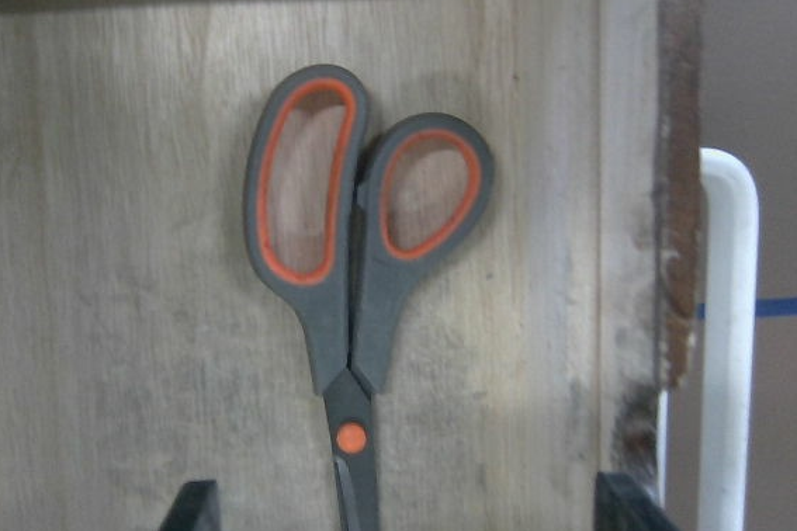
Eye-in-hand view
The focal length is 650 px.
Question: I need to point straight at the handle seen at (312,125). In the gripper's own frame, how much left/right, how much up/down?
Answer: 2.6 cm left, 9.5 cm up

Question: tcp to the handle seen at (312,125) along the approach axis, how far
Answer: 5.8 cm

